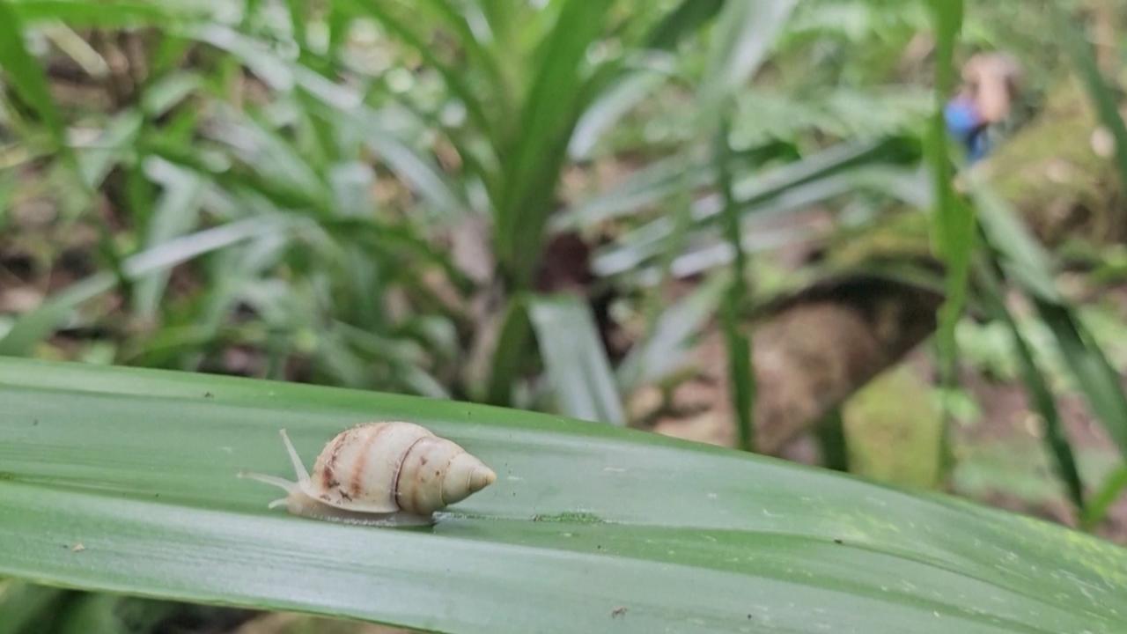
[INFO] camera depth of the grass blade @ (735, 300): 0.463 metres
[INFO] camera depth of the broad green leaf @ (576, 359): 0.518 metres
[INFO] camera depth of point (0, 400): 0.295 metres
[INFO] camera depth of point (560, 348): 0.517 metres
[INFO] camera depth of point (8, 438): 0.284 metres
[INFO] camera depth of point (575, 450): 0.302 metres
